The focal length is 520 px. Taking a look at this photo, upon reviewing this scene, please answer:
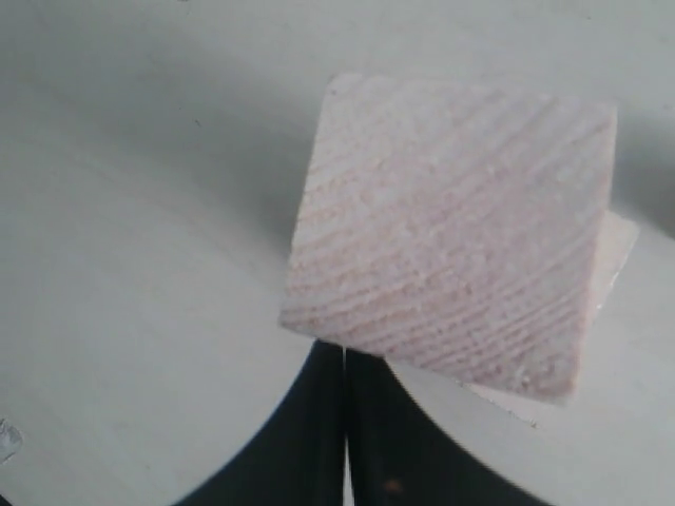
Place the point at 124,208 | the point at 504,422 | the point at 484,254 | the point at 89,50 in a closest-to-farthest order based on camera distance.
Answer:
the point at 484,254 < the point at 504,422 < the point at 124,208 < the point at 89,50

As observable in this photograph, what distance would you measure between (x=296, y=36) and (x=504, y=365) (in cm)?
27.6

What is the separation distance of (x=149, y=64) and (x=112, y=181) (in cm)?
7.9

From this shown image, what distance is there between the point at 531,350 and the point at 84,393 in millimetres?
300

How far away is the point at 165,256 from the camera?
0.311 meters

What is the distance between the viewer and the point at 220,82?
32.1cm

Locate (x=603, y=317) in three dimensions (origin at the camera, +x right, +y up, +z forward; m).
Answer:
(0.129, -0.041, 0.253)

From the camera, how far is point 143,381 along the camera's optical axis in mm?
302

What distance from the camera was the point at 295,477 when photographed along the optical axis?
2.63 inches

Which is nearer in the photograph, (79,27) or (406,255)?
(406,255)

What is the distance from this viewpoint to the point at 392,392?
91mm

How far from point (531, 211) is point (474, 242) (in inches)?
0.40

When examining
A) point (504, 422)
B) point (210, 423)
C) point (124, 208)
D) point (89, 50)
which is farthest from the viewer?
point (89, 50)

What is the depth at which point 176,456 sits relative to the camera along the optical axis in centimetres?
29.1

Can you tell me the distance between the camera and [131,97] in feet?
1.096

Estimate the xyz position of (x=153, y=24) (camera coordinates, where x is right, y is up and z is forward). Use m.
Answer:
(-0.118, 0.135, 0.340)

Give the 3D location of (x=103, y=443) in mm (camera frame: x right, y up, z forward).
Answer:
(-133, -121, 302)

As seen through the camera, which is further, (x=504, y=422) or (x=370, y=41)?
(x=370, y=41)

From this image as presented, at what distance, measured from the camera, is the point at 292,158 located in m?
0.302

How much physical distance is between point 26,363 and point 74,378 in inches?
1.40

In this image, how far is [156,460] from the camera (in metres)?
0.293

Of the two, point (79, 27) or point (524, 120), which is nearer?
point (524, 120)

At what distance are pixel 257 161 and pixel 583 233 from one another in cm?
24.5
